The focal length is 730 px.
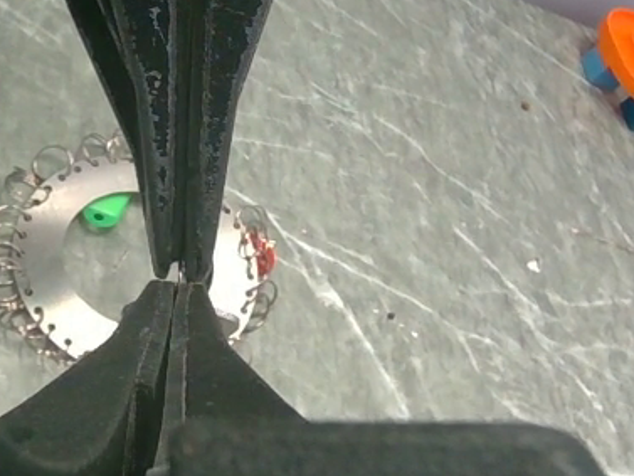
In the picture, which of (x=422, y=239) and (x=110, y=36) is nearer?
(x=110, y=36)

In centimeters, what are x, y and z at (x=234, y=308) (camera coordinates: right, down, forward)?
(-4.9, 4.1, 42.5)

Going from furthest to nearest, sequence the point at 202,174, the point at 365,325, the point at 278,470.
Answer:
the point at 365,325, the point at 202,174, the point at 278,470

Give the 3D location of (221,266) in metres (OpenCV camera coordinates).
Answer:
(-0.058, 0.017, 0.434)

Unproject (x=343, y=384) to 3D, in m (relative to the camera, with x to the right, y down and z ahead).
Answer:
(0.014, 0.085, 0.438)

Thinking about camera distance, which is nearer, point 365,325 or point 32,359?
point 32,359

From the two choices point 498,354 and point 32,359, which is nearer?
point 32,359

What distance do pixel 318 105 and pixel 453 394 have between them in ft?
0.738

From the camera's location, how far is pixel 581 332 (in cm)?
56.0

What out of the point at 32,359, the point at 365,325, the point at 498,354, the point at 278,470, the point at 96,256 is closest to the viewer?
the point at 278,470

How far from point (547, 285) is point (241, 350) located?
0.261 meters

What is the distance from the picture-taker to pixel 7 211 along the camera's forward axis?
1.252 feet

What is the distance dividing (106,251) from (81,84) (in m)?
0.121

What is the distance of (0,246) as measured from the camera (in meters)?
0.369

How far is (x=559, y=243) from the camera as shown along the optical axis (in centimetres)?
59.9

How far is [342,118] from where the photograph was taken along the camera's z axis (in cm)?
55.2

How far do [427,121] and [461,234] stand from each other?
4.03 inches

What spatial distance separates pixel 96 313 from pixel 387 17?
39.7 cm

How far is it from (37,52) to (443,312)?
0.316 meters

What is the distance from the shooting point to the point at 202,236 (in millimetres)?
143

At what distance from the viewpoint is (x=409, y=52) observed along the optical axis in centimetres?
63.3

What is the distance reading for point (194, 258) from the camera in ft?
0.478

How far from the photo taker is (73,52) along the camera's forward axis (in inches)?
18.09
